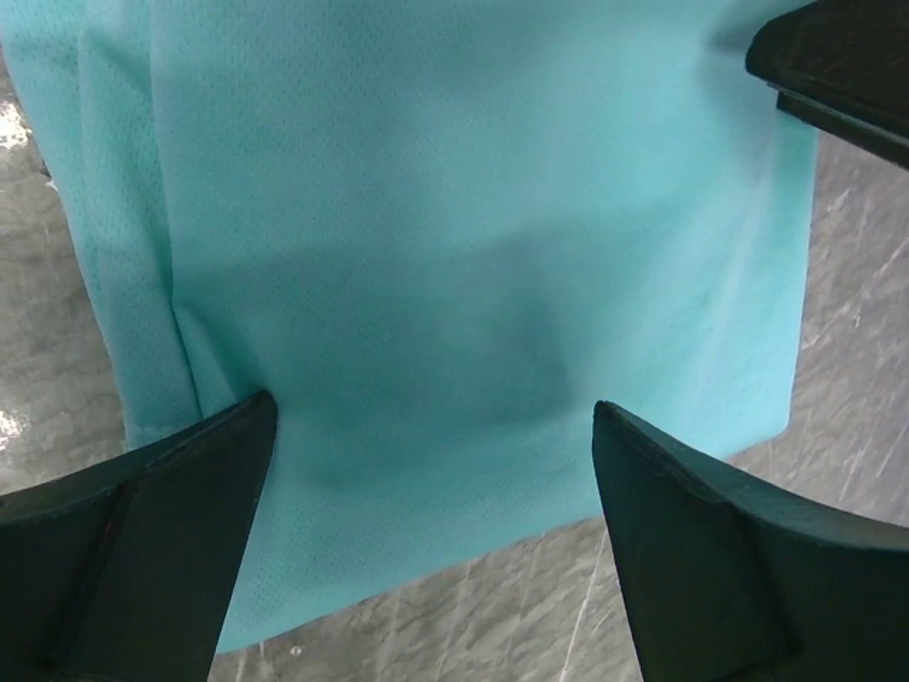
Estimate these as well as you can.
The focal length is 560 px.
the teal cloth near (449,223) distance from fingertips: 2.0 in
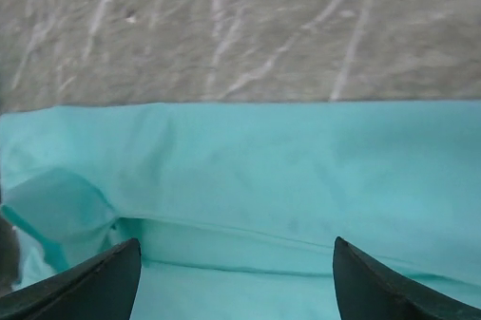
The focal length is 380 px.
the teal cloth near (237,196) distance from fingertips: 6.5 in
